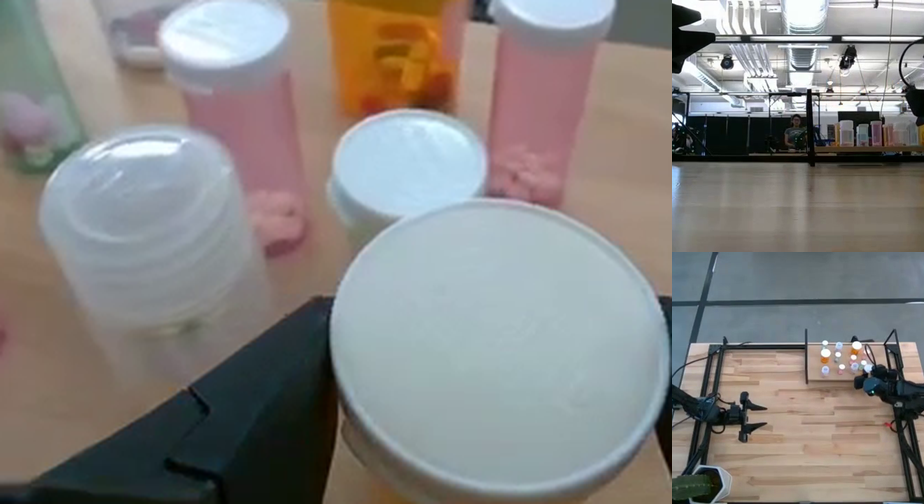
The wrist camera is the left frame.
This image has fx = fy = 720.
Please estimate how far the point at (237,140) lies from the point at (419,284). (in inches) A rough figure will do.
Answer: 3 inches
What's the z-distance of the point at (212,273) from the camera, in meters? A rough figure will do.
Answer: 0.13 meters
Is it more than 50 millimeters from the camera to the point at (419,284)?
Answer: yes
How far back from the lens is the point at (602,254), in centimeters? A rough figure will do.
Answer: 10 centimeters
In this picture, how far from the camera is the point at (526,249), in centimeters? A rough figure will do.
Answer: 10 centimeters
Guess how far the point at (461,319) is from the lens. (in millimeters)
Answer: 91 millimeters
